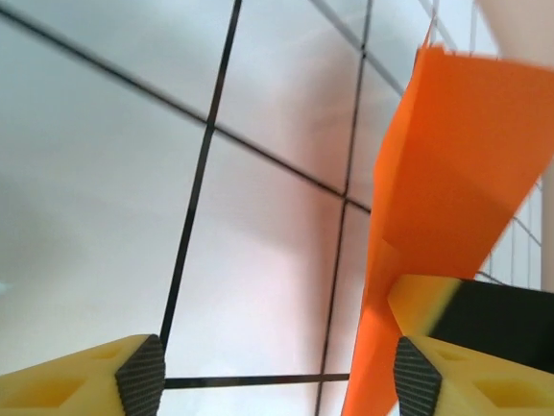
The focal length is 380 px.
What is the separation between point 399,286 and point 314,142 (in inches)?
3.38

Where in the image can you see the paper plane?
(448, 163)

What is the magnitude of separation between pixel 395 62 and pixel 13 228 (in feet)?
0.86

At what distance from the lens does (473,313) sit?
14.2cm

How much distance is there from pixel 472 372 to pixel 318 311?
5.24 inches

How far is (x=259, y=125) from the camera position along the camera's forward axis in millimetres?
176

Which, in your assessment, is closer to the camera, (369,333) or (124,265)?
(124,265)

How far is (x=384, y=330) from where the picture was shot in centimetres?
17.9

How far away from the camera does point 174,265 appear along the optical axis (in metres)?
0.14

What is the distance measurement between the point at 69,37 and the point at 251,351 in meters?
0.14

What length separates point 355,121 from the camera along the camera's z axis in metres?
0.24

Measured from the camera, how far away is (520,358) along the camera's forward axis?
0.418 feet

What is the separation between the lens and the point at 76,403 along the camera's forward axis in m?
0.06

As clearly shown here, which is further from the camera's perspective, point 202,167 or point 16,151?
point 202,167

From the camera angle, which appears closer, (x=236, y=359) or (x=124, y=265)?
(x=124, y=265)

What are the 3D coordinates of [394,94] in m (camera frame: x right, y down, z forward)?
(0.085, -0.082, 0.276)

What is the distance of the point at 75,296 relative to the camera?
115 mm

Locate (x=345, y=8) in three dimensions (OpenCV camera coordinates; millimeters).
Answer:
(42, -123, 234)
